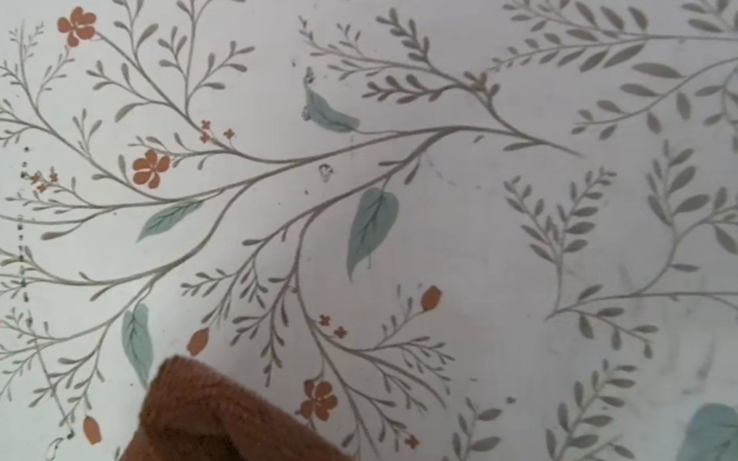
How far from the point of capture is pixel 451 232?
20.2 centimetres

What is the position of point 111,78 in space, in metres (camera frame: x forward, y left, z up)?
(0.217, 0.111, 0.062)

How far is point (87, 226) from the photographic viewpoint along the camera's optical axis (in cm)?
20.3

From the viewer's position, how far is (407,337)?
0.637 feet

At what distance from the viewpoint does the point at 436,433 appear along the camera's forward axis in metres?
0.187

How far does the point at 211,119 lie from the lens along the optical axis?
21.3 centimetres

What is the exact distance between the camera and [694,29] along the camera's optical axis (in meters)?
0.218

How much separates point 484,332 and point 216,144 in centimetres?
11.8

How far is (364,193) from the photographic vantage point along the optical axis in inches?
8.09

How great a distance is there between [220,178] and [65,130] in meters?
0.075

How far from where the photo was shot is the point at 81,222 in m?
0.203

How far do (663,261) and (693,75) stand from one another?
6.3cm

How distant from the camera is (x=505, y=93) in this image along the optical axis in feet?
0.701

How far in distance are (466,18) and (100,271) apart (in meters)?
0.170

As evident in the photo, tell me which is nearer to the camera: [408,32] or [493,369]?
[493,369]

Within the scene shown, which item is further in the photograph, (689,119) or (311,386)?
(689,119)

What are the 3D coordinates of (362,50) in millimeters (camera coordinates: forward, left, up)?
(218, 4, 66)

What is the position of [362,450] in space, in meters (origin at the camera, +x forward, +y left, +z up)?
(0.186, 0.003, -0.069)

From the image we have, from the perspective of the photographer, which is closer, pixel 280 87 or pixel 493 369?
pixel 493 369

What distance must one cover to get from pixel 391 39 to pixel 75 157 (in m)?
0.138

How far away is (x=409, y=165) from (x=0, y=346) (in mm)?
175
